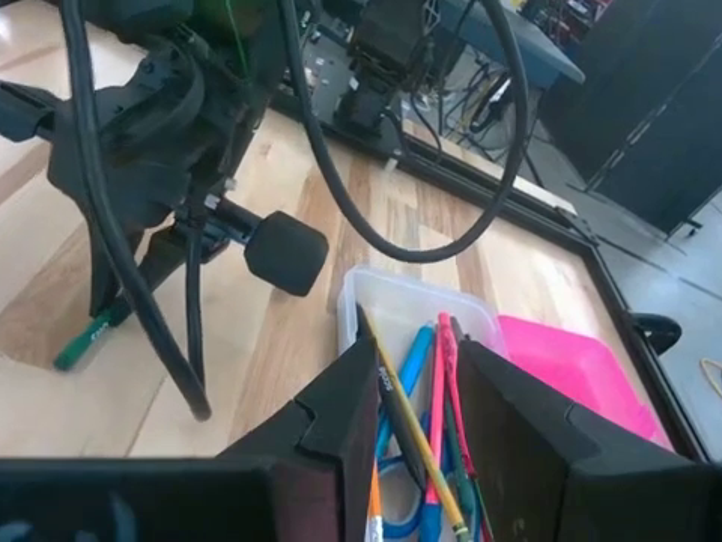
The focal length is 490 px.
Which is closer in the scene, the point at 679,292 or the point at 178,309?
the point at 178,309

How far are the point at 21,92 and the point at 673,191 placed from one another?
4.230 meters

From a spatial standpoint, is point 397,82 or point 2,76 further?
point 397,82

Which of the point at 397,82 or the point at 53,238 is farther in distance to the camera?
the point at 397,82

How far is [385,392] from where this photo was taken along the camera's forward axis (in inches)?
12.38

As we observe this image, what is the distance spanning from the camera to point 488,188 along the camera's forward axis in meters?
0.670

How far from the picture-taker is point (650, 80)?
11.184 feet

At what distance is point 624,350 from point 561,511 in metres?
0.561

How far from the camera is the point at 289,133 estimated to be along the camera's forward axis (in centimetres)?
54.7

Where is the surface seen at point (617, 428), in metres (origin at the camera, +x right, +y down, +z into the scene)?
(0.035, 0.022, 0.065)

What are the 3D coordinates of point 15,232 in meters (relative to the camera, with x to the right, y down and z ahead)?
(-0.210, -0.023, 0.301)

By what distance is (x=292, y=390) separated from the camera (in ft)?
1.010

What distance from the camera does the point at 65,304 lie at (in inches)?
11.07

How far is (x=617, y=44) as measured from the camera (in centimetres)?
370.5

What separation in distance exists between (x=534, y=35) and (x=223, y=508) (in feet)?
4.258

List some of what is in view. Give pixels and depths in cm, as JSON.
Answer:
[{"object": "yellow pencil", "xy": [417, 432], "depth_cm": 29.5}]

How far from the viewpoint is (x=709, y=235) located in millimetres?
4552

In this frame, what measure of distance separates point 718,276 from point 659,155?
1.151 metres
